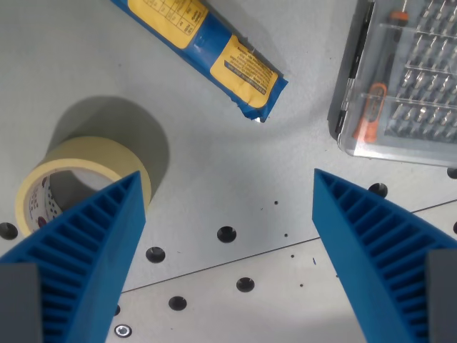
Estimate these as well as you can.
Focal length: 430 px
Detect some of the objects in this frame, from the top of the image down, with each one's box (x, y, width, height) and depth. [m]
1. orange black screwdriver: [353, 0, 55, 143]; 0.340 m
2. metal screwdriver bit: [421, 0, 13, 18]; 0.306 m
3. metal screwdriver bit: [414, 72, 11, 17]; 0.324 m
4. metal screwdriver bit: [417, 107, 9, 16]; 0.336 m
5. beige masking tape roll: [16, 137, 135, 100]; 0.340 m

